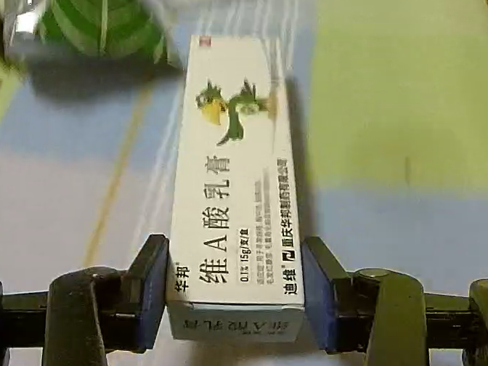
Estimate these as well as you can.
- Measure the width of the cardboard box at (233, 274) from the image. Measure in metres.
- ~0.03m
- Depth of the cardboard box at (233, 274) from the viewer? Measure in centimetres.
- ~13cm
